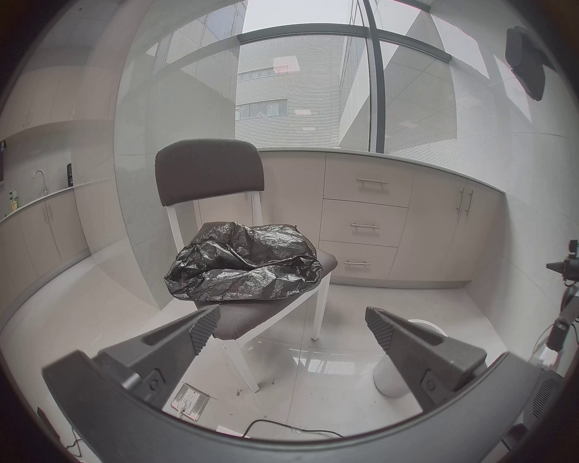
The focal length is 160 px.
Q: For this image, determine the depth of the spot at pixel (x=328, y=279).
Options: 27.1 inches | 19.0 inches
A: 19.0 inches
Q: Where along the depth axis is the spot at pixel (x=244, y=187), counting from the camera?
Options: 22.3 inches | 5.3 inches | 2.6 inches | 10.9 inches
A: 22.3 inches
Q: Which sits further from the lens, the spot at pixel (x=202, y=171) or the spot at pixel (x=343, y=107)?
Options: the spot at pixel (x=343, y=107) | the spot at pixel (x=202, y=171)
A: the spot at pixel (x=343, y=107)
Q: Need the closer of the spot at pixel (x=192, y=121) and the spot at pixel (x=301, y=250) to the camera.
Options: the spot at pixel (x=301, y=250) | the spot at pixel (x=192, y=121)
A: the spot at pixel (x=301, y=250)
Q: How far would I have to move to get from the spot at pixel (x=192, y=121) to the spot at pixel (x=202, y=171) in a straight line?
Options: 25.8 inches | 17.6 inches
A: 25.8 inches
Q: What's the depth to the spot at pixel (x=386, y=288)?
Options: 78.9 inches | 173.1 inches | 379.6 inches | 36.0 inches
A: 36.0 inches
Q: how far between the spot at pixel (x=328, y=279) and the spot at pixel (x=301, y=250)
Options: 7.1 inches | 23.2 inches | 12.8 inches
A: 7.1 inches
